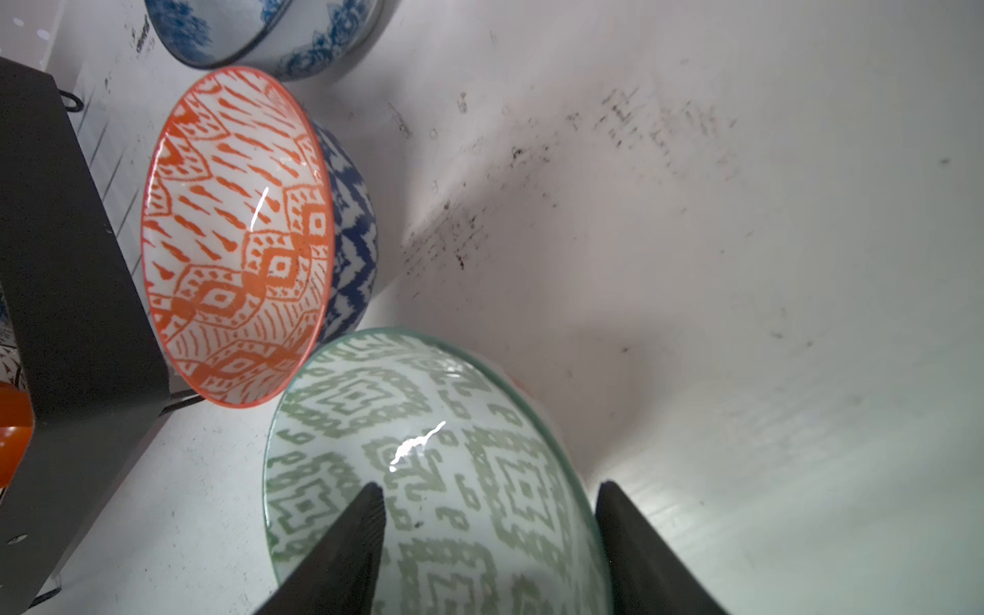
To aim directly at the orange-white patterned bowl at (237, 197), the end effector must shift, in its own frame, up.
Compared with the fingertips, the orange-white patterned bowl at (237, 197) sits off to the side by 12 cm to the left.
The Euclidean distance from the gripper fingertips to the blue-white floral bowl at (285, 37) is 17 cm.
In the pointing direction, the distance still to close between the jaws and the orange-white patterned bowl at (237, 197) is 11 cm.
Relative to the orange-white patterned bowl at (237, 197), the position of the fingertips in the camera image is lower.
